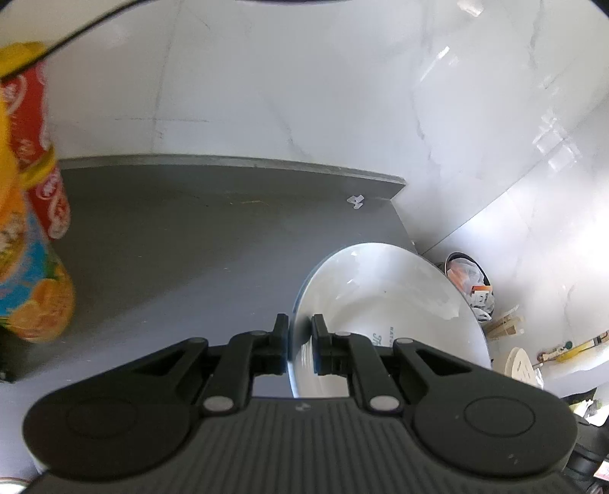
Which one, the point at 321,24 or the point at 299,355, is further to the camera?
the point at 321,24

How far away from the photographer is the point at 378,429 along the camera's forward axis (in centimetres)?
5.0

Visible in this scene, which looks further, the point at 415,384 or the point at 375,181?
the point at 375,181

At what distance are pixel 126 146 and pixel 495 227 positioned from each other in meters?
1.003

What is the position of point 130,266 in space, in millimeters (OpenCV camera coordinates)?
(-173, 13, 249)

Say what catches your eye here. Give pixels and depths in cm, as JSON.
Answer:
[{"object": "white bowl", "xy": [385, 312], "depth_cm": 19.6}, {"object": "white marble wall", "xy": [305, 95], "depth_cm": 26.8}, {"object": "grey counter", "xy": [190, 236], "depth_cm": 29.7}]

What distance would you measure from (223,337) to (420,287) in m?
0.186

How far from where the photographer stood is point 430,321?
199 mm

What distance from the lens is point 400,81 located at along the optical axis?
0.915ft

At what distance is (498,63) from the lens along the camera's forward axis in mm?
261

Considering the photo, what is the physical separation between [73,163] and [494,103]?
0.599 metres

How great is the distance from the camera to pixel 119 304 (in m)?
0.227

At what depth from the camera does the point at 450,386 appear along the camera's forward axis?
61mm

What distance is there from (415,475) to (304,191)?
1.267ft

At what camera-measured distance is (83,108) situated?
0.176 meters

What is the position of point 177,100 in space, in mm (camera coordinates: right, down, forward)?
(-118, -146, 222)

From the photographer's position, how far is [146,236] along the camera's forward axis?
271 mm

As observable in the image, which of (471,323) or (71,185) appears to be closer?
(471,323)
